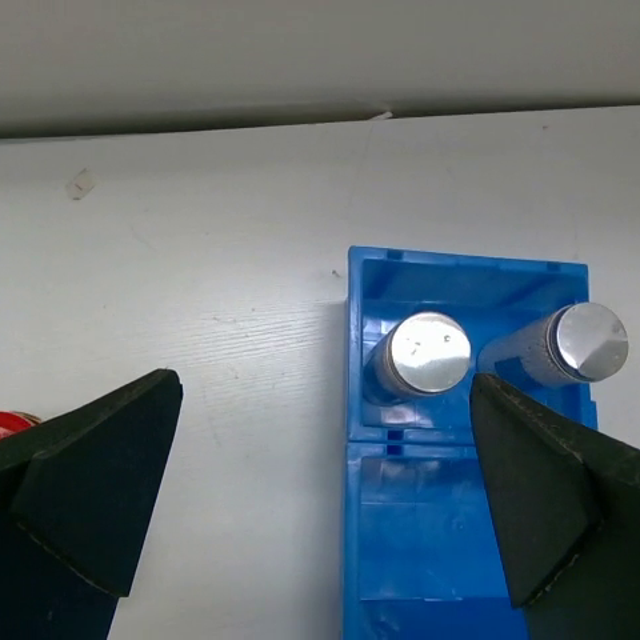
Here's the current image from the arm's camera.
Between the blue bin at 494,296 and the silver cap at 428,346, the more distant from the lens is the blue bin.
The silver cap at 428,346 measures 2.3 inches across.
